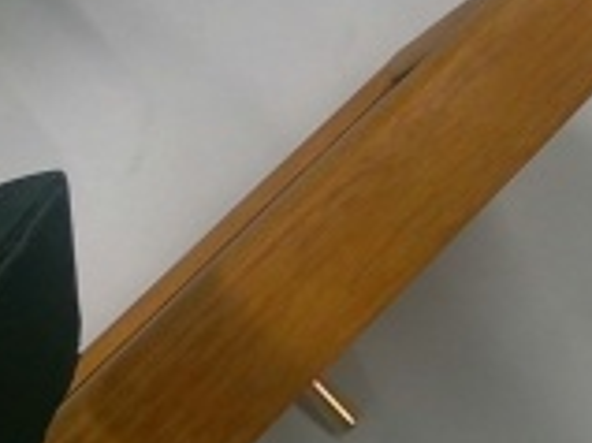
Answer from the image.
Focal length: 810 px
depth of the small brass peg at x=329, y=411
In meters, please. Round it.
Roughly 0.21 meters

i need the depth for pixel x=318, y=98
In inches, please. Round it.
Roughly 10 inches

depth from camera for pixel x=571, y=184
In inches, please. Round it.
Roughly 9 inches

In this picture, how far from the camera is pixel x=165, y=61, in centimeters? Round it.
Roughly 26 centimeters

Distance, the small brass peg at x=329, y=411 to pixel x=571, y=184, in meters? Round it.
Roughly 0.09 meters

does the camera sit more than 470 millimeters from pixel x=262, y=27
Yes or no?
No

